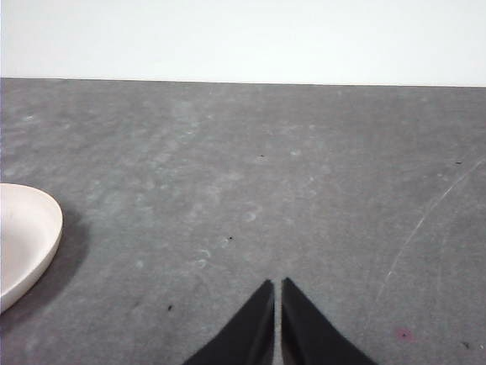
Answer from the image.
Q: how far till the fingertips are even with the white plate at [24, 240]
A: 21.1 cm forward.
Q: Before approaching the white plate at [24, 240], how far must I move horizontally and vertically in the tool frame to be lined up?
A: 23.2 cm left, 8.9 cm down.
